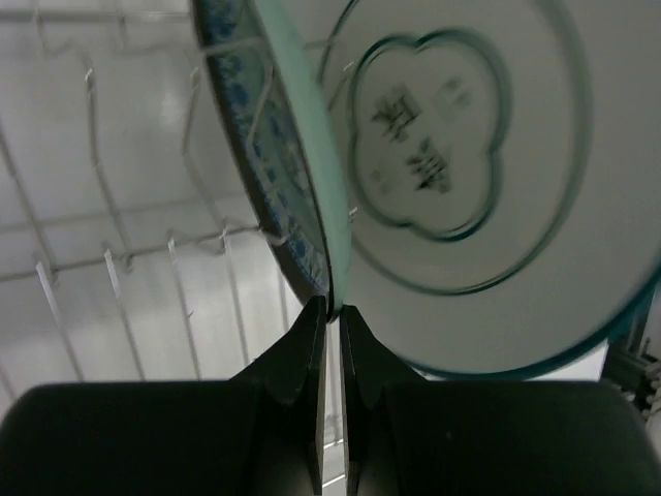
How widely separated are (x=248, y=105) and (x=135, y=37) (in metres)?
0.081

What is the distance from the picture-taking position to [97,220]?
8.89 inches

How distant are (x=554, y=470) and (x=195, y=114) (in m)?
0.242

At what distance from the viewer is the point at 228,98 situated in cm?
19.0

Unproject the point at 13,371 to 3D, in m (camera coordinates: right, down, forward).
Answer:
(-0.187, 0.068, 0.232)

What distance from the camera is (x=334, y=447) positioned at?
340mm

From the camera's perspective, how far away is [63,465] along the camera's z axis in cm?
3.0

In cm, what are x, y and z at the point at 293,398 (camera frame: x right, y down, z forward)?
(-0.7, 2.4, 6.7)

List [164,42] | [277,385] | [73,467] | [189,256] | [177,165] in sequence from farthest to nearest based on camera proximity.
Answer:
[189,256], [177,165], [164,42], [277,385], [73,467]

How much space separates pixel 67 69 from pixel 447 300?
21.3cm

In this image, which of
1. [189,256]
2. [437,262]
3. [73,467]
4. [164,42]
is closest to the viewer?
[73,467]

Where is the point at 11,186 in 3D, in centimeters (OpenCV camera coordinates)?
(-16.6, -3.4, 20.4)

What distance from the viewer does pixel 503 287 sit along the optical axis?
5.85 inches

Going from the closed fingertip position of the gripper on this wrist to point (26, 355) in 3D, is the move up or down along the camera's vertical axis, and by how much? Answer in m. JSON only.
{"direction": "down", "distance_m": 0.038}

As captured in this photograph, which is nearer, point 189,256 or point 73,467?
point 73,467

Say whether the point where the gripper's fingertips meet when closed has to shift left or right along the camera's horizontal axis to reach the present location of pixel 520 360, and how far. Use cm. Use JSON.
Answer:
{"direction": "right", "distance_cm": 6.6}

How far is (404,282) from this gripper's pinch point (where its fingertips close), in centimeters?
5.0

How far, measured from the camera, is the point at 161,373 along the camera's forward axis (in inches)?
10.69

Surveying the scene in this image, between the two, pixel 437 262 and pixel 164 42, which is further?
pixel 164 42

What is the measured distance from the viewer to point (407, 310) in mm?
185

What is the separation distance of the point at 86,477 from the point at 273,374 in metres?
0.053

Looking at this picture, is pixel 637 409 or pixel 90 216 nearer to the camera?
pixel 637 409

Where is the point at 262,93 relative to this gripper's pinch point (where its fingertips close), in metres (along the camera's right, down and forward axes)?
(-0.029, -0.090, 0.024)

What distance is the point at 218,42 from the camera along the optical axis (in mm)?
177

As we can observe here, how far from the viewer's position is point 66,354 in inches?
9.51

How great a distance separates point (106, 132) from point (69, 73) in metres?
0.031
